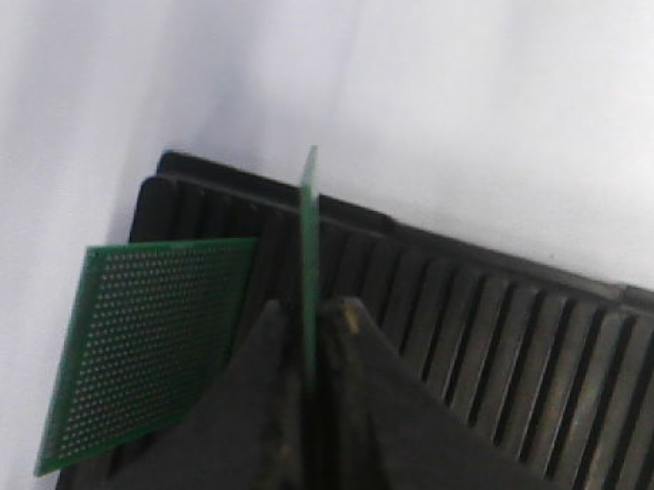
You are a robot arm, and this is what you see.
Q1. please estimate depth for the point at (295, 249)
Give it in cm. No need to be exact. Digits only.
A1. 24

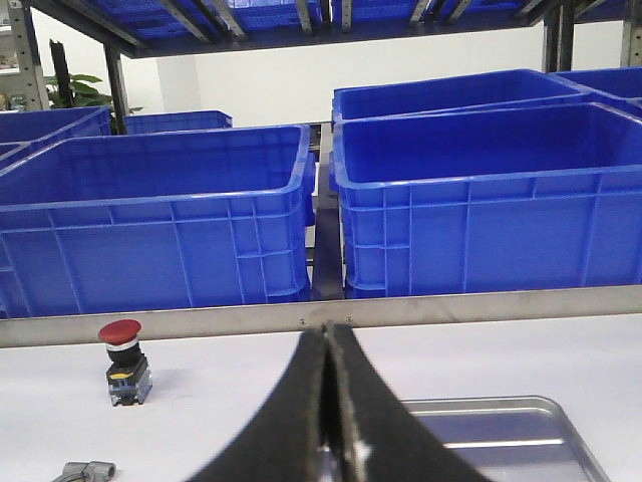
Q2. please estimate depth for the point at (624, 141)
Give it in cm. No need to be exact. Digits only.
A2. 69

